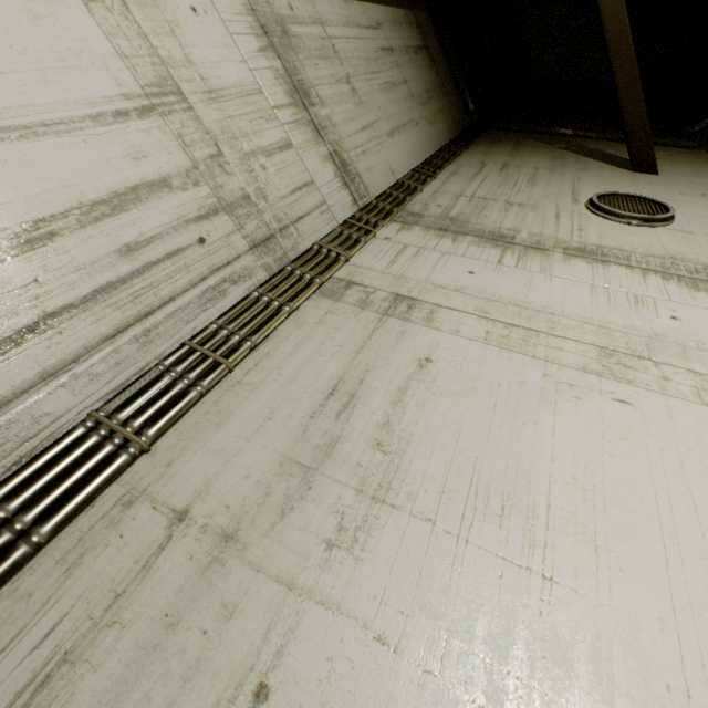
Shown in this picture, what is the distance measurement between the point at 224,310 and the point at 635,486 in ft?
7.63

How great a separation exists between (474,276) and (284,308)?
4.94ft

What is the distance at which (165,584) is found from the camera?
1.19 m

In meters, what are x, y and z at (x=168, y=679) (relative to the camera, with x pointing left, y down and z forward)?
(0.53, 0.94, 1.02)

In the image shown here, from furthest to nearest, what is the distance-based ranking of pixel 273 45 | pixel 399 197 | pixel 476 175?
pixel 476 175 > pixel 399 197 > pixel 273 45

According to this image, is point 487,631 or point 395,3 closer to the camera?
point 487,631

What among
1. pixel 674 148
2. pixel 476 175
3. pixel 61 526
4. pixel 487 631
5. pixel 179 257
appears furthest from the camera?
pixel 674 148

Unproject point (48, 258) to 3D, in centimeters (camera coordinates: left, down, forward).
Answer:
(142, -45, 165)

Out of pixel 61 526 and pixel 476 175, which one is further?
pixel 476 175

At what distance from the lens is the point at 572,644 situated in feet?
3.58

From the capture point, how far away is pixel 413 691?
39.6 inches

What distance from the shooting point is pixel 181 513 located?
53.9 inches

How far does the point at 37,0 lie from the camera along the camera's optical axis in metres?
1.81

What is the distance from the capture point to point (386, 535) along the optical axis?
132 cm

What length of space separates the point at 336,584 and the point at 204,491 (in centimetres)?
64

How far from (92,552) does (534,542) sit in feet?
5.26

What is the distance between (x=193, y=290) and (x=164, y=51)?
1.61 m

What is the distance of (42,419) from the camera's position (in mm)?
1528

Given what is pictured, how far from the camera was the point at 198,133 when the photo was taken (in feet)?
7.82

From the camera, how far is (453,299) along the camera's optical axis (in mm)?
2529

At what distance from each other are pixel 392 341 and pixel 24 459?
5.96 feet

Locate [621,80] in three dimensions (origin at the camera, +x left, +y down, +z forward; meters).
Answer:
(-3.46, -3.55, 4.59)
